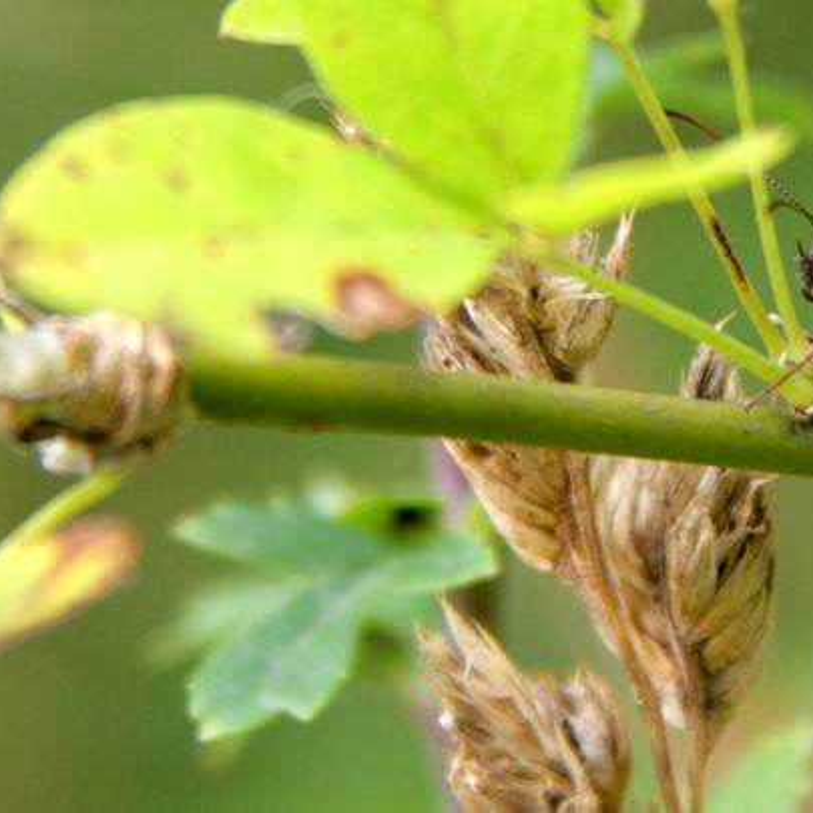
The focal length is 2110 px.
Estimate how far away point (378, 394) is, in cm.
6.4
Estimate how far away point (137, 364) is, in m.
0.061
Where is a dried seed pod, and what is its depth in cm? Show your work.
Position in the image: (693, 571)
Edge pixels: (701, 350), (705, 747)
Span in pixels = √((705 - 701)² + (747 - 350)²) = 397 px
True span ≈ 1.6 cm
Distance from the camera = focal length × true span / span in pixels = 2110 × 1.6 / 397 = 8.5 cm
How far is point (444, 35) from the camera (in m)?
0.060
